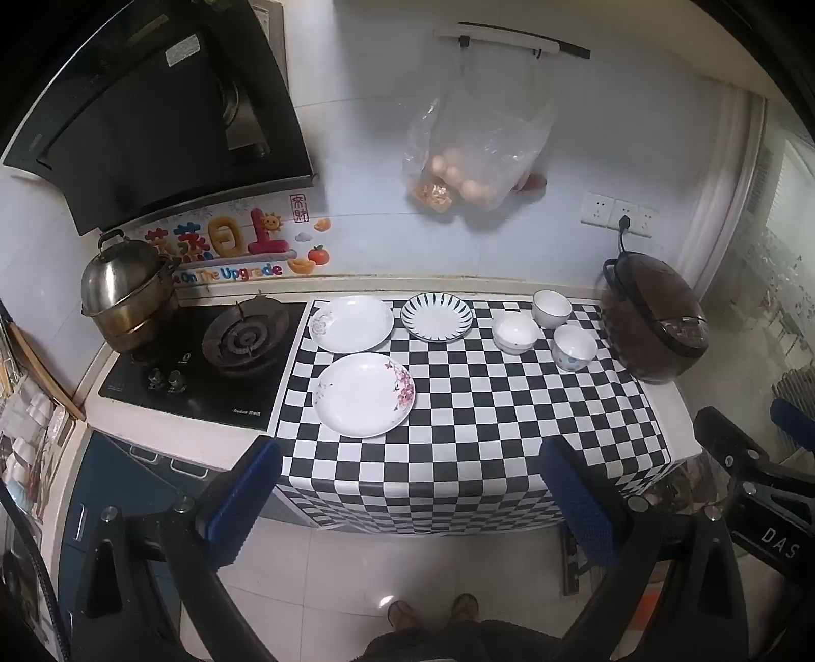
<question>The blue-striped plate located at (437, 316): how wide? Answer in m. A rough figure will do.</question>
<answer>0.19 m</answer>
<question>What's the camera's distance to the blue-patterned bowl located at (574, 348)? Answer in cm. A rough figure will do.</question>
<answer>66 cm</answer>
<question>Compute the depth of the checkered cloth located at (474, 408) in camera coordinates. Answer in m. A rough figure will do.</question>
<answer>0.61 m</answer>
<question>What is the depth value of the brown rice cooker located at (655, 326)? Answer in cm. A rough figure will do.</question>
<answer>51 cm</answer>
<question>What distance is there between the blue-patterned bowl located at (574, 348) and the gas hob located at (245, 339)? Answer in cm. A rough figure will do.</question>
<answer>81 cm</answer>
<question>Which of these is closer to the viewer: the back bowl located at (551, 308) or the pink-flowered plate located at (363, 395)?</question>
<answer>The pink-flowered plate</answer>
